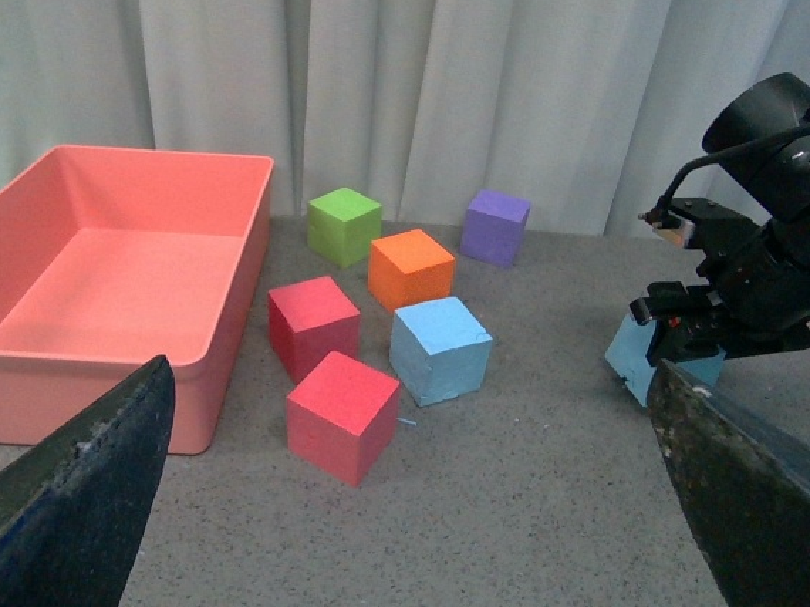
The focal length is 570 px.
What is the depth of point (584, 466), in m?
0.428
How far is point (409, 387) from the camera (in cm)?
47.8
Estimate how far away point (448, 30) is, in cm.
59.7
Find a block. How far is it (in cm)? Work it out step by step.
Location: (344, 407)
Edge pixels: (313, 464), (369, 367)
Apparent size = √((369 - 313)² + (464 - 367)²) = 112 px
Physical size ≈ 8.1 cm
Depth = focal length × physical size / apparent size = 570 × 8.1 / 112 = 41.2 cm
